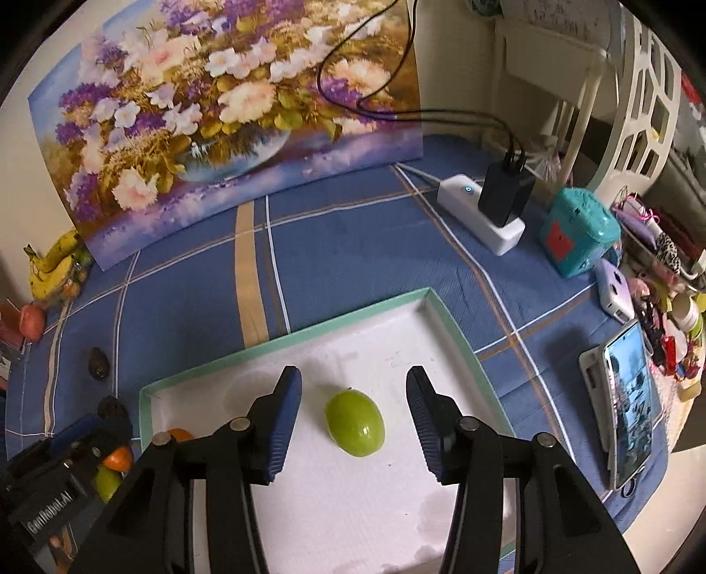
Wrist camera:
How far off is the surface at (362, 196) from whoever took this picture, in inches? Around 13 inches.
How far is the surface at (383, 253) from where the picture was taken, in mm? 272 millimetres, roughly.
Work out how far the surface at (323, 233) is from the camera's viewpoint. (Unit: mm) Roughly 292 millimetres.
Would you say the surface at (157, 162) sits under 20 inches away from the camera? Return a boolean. true
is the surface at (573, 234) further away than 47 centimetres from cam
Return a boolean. false
